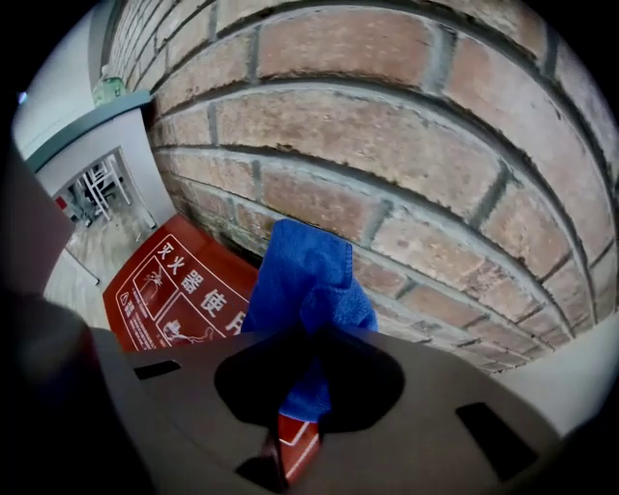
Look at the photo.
point-to-point distance pixel 280,164–the cloth seen at 305,276	95 mm
pixel 350,301/pixel 192,155 farther from lens	Pixel 192,155
line length pixel 346,271 to pixel 350,301	23 mm
